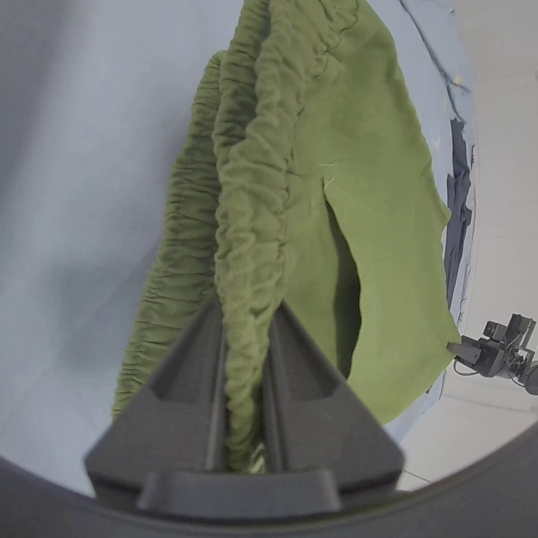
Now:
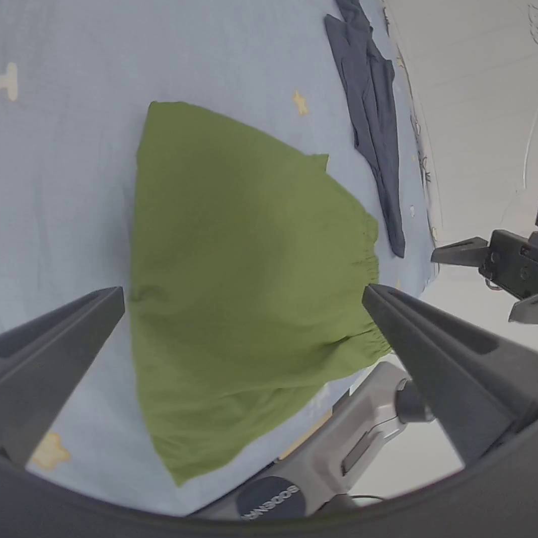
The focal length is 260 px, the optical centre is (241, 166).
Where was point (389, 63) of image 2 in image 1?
[470, 212]
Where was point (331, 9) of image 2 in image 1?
[450, 163]
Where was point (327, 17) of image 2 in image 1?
[449, 176]
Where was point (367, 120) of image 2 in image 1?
[447, 278]
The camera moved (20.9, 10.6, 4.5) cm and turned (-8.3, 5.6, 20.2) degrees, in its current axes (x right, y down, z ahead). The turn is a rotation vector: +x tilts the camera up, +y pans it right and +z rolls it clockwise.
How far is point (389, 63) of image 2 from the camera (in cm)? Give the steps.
In image 1: (470, 212)
Lens distortion: too large to triangulate
Depth ≈ 66.7 cm
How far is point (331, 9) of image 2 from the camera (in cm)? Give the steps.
In image 1: (450, 163)
Lens distortion: too large to triangulate
Depth ≈ 51.5 cm
